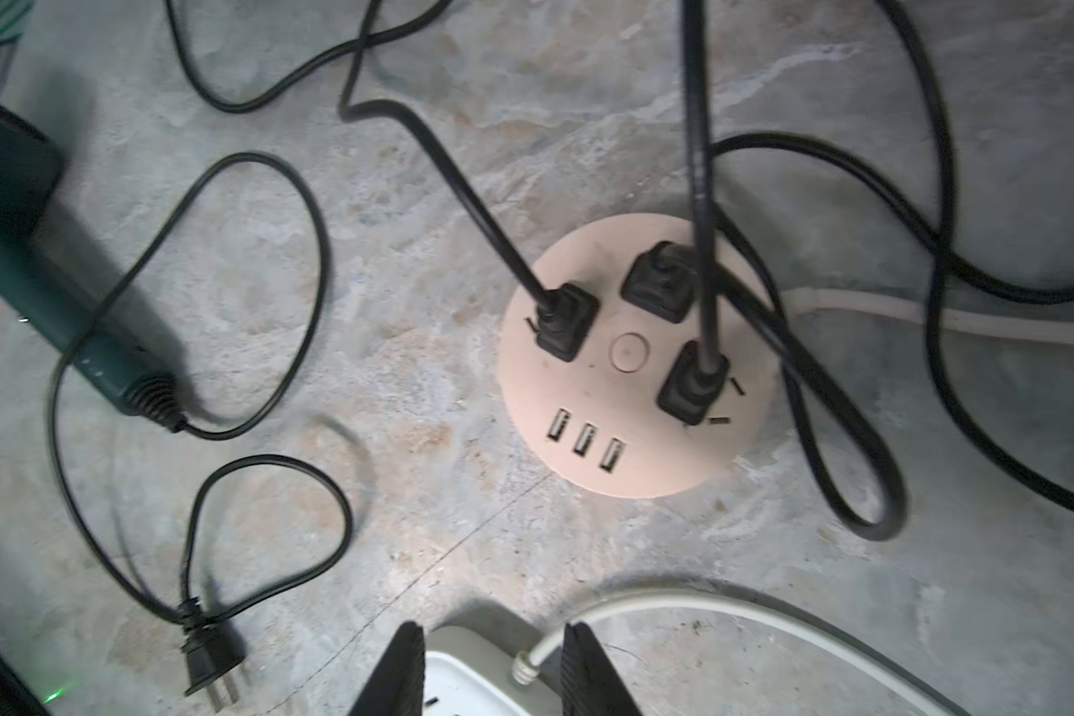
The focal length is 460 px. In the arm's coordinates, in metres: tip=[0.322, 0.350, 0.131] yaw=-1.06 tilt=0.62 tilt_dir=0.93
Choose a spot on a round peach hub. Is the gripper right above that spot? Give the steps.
Round peach hub: pixel (635, 355)
Where the gripper would land: (561, 535)
Offset right in the picture: about 0.033 m
Offset up in the picture: about 0.072 m
Picture right, in the arm's axes = (cos(yaw), sin(yaw)) = (cos(-1.06), sin(-1.06)) = (0.489, -0.872)
Picture up, in the arm's axes = (-sin(yaw), cos(yaw)) = (0.872, 0.489)
Move = offset right * picture right + offset up * picture up = 0.033 * (0.489, -0.872) + 0.072 * (0.872, 0.489) = (0.079, 0.006) m
New position = tip + move = (0.322, 0.350) + (0.079, 0.006) = (0.401, 0.356) m
Length of the move = sqrt(0.079^2 + 0.006^2) = 0.079 m
Lined up (within 0.02 m)? 0.079 >= 0.02, so no
